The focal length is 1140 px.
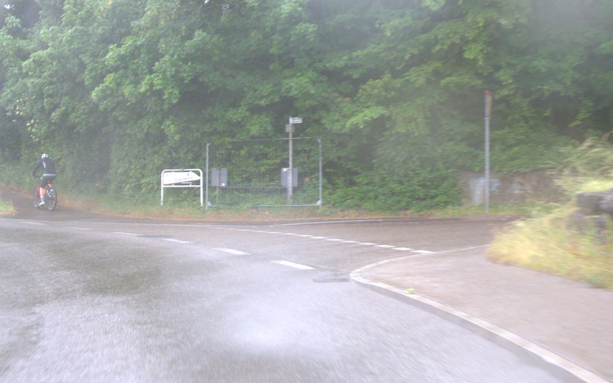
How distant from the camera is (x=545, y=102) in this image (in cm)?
3287

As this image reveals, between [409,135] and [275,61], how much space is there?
15.7ft

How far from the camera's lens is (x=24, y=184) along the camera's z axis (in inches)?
1644

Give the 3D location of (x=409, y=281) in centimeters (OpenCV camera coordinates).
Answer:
(131, 114, 1451)

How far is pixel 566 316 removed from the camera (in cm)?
1091

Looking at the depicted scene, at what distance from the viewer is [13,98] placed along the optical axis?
4114 cm

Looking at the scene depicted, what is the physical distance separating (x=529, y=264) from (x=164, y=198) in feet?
61.5

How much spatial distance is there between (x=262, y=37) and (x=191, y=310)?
1768 cm

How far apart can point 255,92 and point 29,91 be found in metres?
14.4

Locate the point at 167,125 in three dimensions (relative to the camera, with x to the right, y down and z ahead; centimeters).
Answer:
(-391, -185, 3210)

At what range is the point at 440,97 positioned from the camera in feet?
95.8

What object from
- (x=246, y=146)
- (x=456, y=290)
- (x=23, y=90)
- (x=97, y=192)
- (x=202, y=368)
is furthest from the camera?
(x=23, y=90)

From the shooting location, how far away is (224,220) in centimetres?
2960

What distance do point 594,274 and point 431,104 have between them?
15670 millimetres

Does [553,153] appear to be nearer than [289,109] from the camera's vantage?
Yes

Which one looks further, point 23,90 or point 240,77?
point 23,90

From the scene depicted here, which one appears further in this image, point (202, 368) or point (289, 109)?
point (289, 109)

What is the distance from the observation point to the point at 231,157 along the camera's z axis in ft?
105

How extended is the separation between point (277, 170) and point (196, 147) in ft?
8.69

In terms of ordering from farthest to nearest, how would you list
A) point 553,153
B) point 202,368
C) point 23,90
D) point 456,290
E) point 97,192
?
point 23,90
point 97,192
point 553,153
point 456,290
point 202,368

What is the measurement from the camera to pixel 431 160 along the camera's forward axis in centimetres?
2957

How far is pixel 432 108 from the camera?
29404 mm

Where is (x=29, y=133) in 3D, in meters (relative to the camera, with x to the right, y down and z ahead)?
(-10.65, -2.23, 43.68)
